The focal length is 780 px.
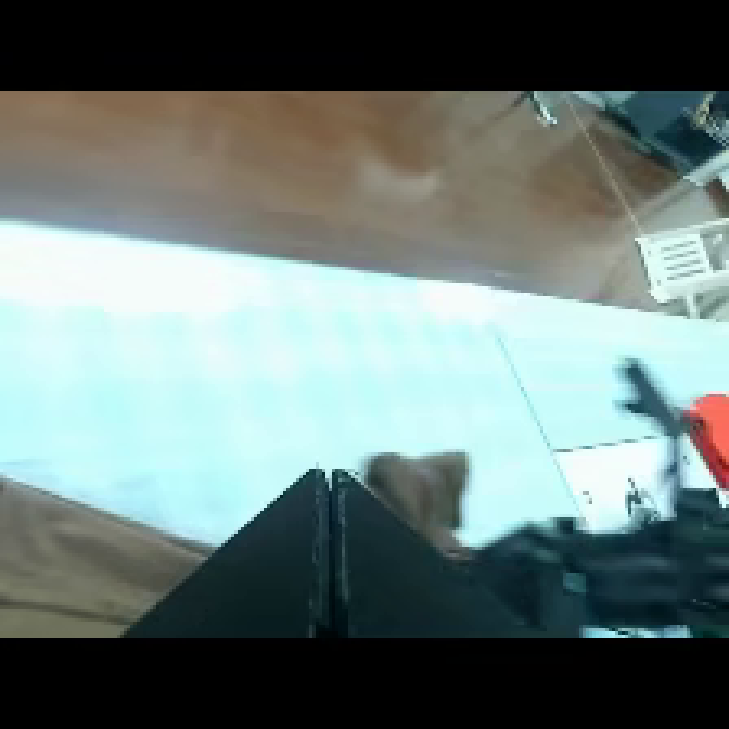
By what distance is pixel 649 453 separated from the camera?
1272 millimetres

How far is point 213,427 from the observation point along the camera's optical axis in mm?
654

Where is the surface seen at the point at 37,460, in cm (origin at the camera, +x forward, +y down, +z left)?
(53.3, 5.7, 20.6)

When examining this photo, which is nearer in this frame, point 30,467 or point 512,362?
point 30,467

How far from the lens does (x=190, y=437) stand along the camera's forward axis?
0.633 meters

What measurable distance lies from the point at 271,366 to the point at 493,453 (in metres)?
0.332

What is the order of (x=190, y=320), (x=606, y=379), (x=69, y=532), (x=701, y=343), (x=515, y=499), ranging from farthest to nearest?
1. (x=701, y=343)
2. (x=606, y=379)
3. (x=515, y=499)
4. (x=190, y=320)
5. (x=69, y=532)

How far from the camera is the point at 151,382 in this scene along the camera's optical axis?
2.074ft

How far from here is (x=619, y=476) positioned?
3.788 feet

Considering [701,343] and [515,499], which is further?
[701,343]

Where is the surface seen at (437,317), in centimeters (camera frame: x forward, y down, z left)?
(100.1, -7.7, -12.5)

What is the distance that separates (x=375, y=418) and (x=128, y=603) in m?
0.354

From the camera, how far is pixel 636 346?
146.3cm

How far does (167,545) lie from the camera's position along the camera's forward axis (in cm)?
56.5

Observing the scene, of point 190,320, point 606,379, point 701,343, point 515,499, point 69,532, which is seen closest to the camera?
point 69,532

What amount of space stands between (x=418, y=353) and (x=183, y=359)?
0.345 m

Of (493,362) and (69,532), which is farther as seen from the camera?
(493,362)

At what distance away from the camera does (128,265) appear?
0.673m

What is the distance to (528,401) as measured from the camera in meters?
1.064

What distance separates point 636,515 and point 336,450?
593 mm

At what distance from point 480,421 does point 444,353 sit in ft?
0.312

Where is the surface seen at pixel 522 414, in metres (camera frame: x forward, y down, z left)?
(1.032, 0.050, -0.241)

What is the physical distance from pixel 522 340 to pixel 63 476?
0.762 metres
